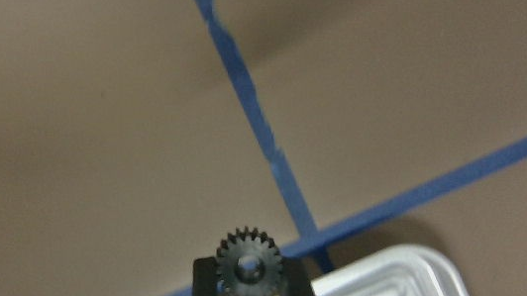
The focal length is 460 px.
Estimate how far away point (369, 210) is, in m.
0.248
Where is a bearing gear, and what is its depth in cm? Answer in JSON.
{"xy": [248, 255], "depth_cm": 14.7}
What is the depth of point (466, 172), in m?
0.241
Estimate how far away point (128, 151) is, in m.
0.251
